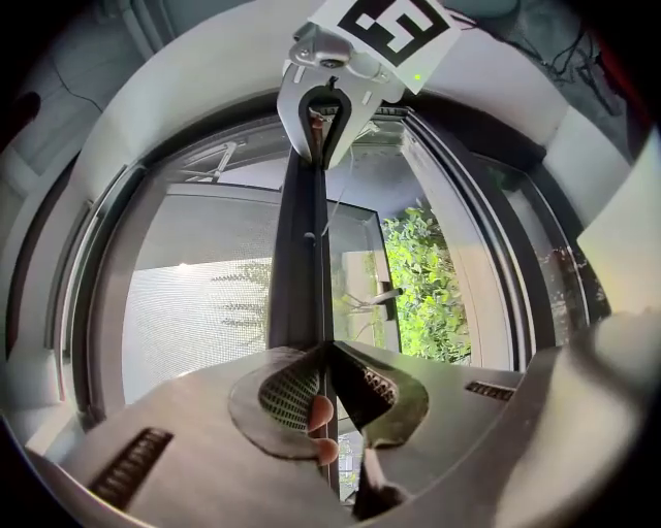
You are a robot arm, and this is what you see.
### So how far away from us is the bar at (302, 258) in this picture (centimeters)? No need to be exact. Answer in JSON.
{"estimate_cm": 12}

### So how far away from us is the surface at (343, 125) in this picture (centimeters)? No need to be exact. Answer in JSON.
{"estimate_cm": 13}

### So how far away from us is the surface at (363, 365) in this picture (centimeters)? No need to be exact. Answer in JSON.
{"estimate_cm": 7}

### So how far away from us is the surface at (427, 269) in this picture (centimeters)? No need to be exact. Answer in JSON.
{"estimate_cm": 47}

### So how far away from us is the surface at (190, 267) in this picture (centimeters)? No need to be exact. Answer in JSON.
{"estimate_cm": 33}

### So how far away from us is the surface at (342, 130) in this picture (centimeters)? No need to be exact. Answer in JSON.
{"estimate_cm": 13}

